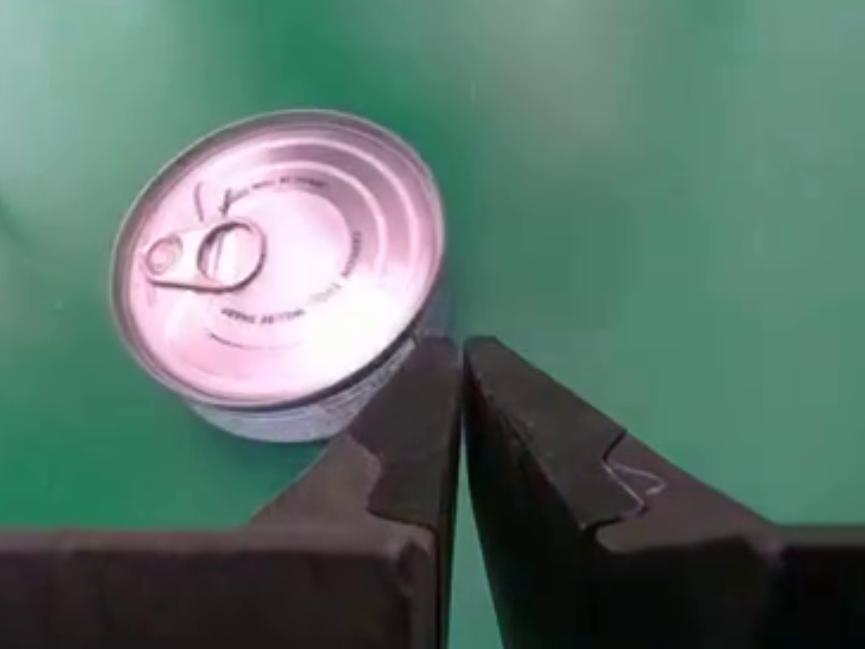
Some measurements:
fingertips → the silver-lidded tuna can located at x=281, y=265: 8.9 centimetres.
